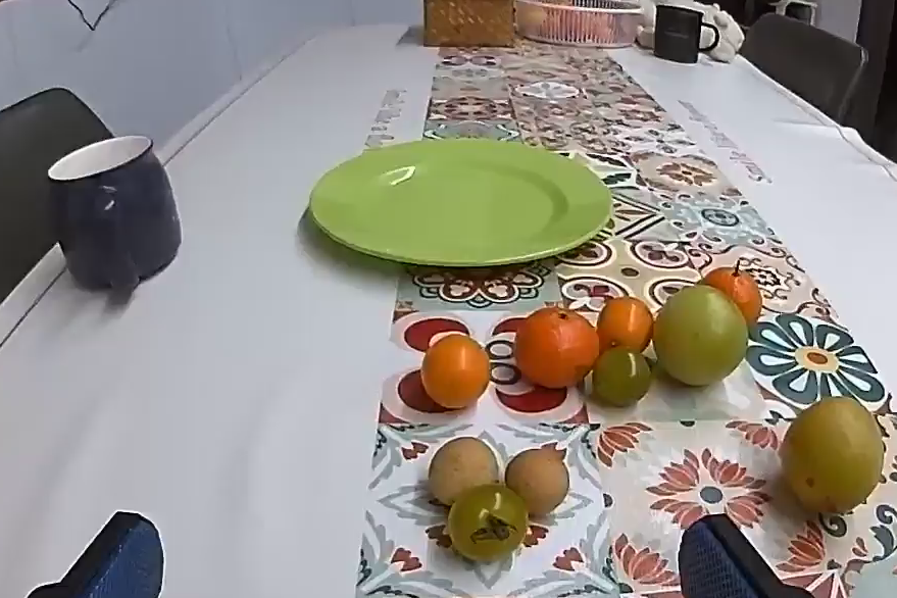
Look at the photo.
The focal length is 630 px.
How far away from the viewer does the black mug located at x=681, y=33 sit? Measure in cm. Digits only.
92.0
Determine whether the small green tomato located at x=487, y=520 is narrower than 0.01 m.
no
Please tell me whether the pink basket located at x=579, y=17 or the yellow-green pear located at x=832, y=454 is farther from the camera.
pink basket
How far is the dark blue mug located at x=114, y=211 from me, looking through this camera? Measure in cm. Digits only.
34.8
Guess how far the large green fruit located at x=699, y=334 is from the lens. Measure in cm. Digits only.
27.8
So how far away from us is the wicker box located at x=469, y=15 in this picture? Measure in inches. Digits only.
38.1
